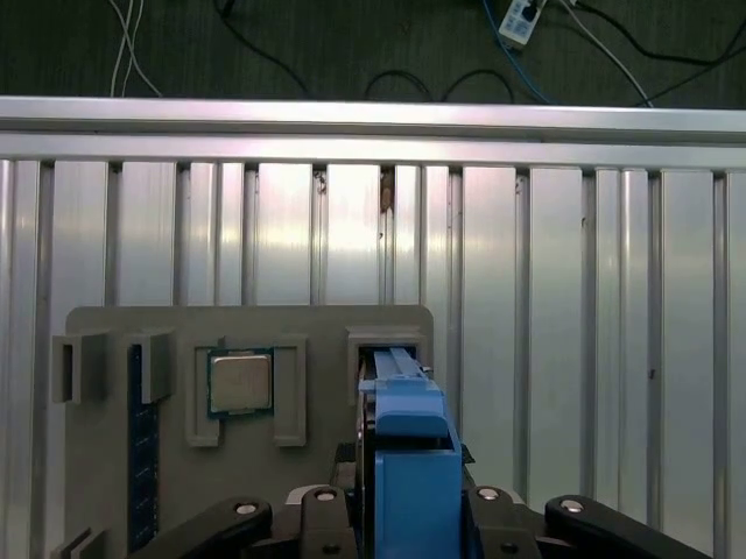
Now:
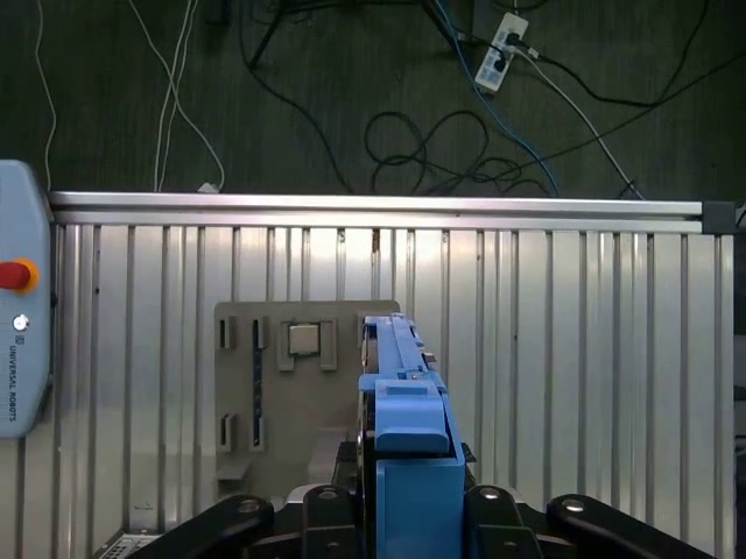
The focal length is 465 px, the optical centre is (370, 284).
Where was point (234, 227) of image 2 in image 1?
[113, 165]
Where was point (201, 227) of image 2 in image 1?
[48, 165]
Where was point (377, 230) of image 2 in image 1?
[387, 169]
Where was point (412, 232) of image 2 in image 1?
[453, 174]
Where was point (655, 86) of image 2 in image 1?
[719, 40]
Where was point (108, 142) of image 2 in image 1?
hidden
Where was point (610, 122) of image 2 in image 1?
[662, 83]
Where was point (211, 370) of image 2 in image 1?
[64, 442]
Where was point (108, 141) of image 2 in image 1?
hidden
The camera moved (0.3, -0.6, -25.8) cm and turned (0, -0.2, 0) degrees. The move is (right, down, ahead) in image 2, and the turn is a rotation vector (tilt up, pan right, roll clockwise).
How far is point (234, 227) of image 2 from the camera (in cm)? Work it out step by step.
In image 1: (113, 165)
Lens distortion: small
With the camera's turn undone = (113, 165) rotated by (0, 0.2, 0) degrees = (115, 165)
Disparity in x = 115 - 234 = -119 px
Pixels from centre = 115 - 370 = -255 px
Depth = (focal length * move right - pixels from centre * move ahead) / disparity = (465 * 0.3 - (-255) * (-25.8)) / (-119) = (139.5 - 6579) / (-119) = -6439.5 / (-119) = 54.1 cm
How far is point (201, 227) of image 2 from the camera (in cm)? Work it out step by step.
In image 1: (48, 165)
Lens distortion: small
With the camera's turn undone = (48, 165) rotated by (0, 0.2, 0) degrees = (50, 165)
Disparity in x = 50 - 201 = -151 px
Pixels from centre = 50 - 370 = -320 px
Depth = (focal length * move right - pixels from centre * move ahead) / disparity = (465 * 0.3 - (-320) * (-25.8)) / (-151) = (139.5 - 8256) / (-151) = -8116.5 / (-151) = 53.8 cm
